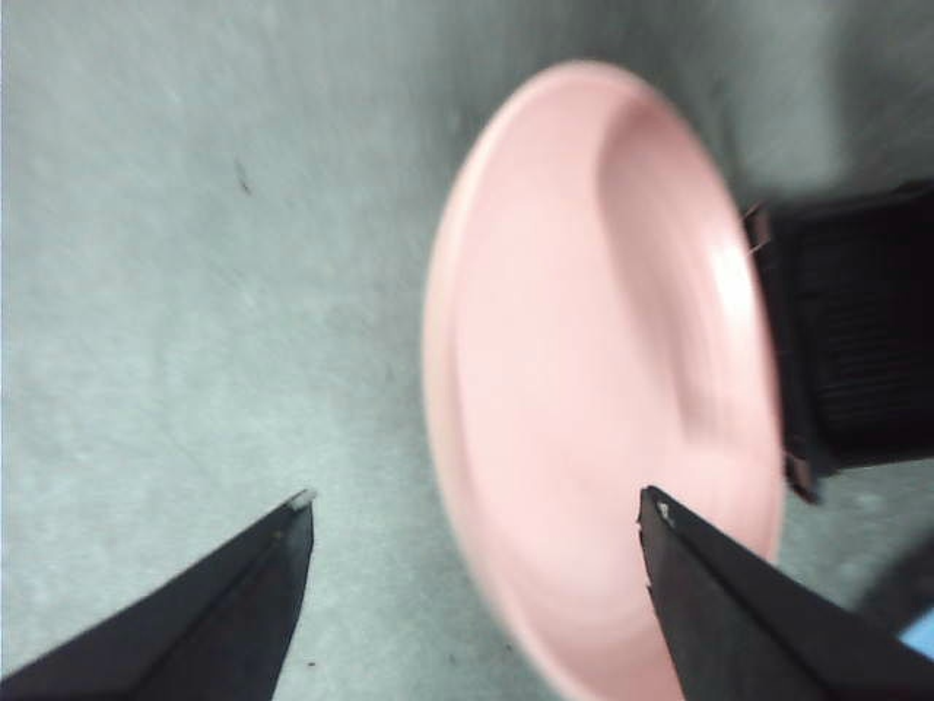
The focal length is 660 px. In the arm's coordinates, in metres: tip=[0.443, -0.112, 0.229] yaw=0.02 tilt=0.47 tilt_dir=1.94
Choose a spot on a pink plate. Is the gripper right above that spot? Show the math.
Pink plate: at (599, 361)
Where the gripper would land: (528, 467)
Error right in the image ≈ 0.023 m
Error up in the image ≈ 0.036 m
Image right, in the arm's axes = (cos(yaw), sin(yaw)) = (cos(0.02), sin(0.02)) = (1.000, 0.020)
Image up, in the arm's axes = (-sin(yaw), cos(yaw)) = (-0.020, 1.000)
Move = error right × image right + error up × image up = 0.023 × (1.000, 0.020) + 0.036 × (-0.020, 1.000) = (0.022, 0.036) m
New position = tip + move = (0.443, -0.112) + (0.022, 0.036) = (0.465, -0.076) m
Distance to move = √(0.022² + 0.036²) = 0.042 m
Lined up (within 0.02 m)? 0.042 ≥ 0.02, so no
